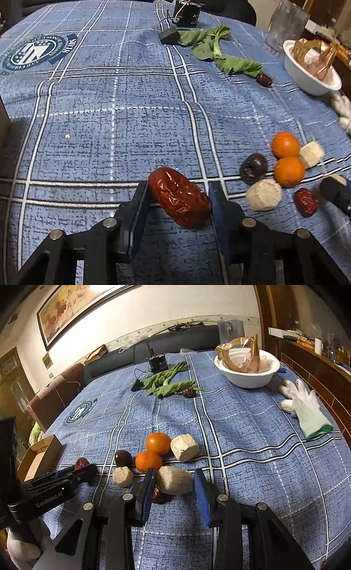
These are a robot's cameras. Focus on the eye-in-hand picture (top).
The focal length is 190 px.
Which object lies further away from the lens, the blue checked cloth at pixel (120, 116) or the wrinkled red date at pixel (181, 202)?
the blue checked cloth
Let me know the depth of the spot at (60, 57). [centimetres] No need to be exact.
21 cm
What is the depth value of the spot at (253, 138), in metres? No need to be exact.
0.18 m
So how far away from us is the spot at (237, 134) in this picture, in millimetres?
176 mm
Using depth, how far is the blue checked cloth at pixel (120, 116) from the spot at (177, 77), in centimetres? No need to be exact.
9 cm
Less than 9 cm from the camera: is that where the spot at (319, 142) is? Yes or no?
no
